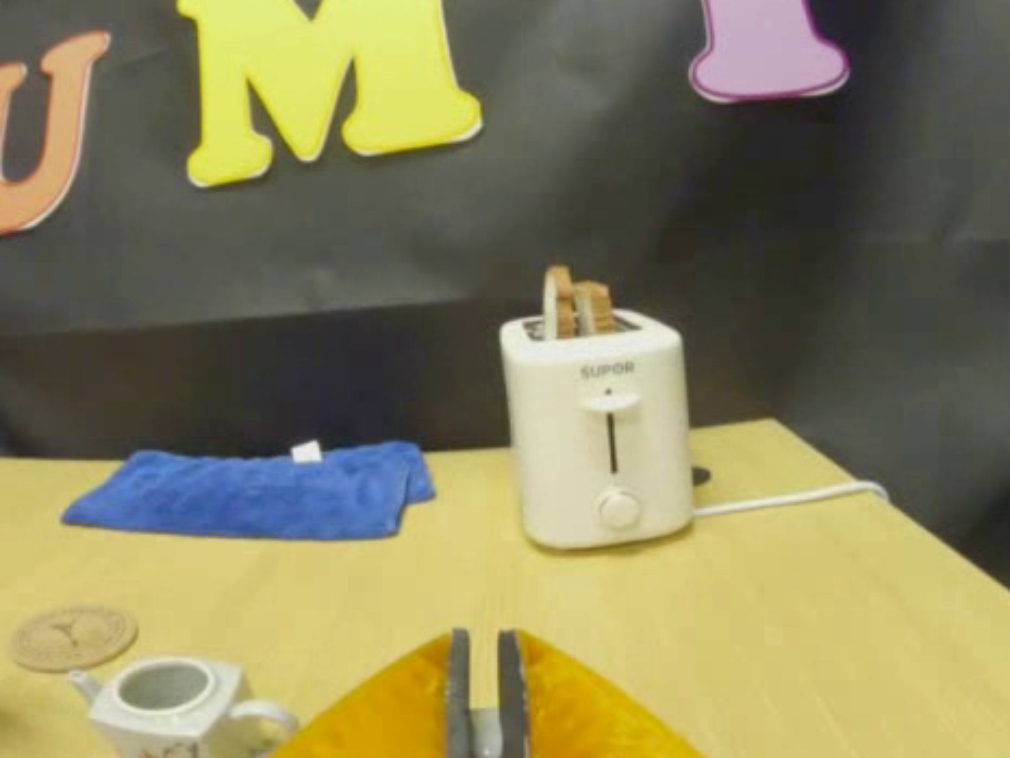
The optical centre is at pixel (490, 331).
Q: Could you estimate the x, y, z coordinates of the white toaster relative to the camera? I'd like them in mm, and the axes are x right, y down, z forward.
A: (68, 38, 446)
